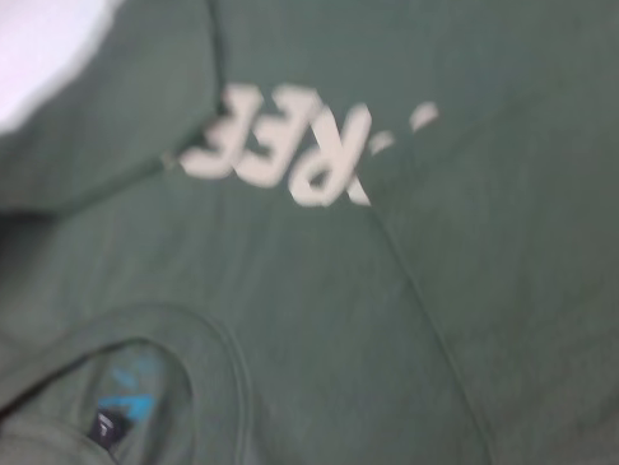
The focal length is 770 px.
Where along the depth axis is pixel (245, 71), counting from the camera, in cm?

45.2cm.

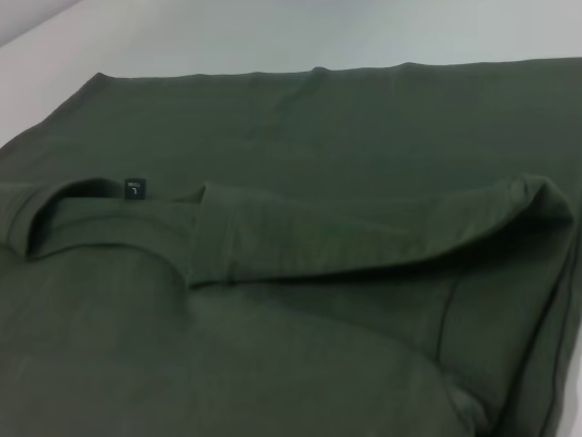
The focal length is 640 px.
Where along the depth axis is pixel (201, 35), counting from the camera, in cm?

78.0cm.

